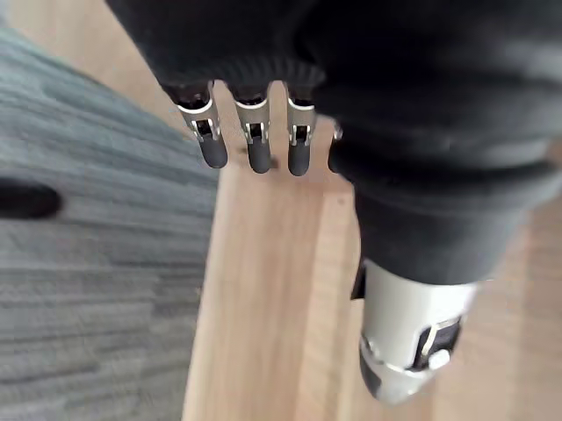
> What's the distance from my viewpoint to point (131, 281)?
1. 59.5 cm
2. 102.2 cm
1
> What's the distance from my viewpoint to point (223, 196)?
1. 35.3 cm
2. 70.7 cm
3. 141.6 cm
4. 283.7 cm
2
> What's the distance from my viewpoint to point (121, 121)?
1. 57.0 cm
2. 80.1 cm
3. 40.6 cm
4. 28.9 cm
1
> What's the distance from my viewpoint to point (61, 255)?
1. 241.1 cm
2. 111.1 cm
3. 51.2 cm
3
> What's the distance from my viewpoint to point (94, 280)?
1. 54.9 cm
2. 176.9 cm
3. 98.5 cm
1
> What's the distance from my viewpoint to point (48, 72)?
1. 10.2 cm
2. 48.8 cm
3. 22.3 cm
2
